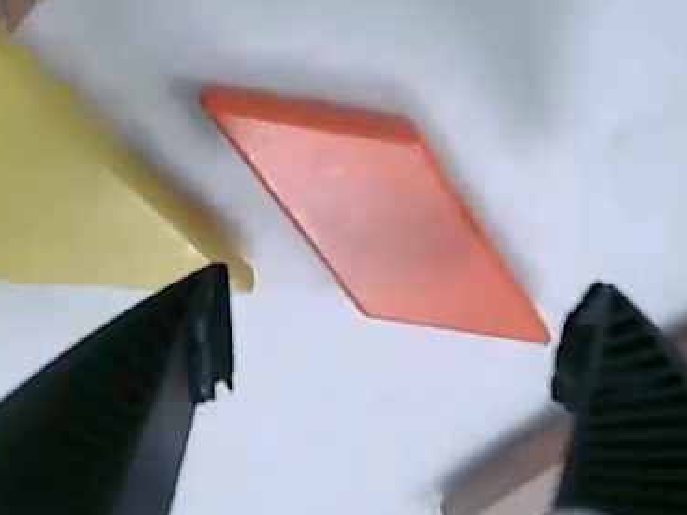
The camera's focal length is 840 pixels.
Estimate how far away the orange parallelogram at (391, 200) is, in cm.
15.9
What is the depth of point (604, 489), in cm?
8.5
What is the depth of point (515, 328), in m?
0.175
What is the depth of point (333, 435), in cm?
19.3
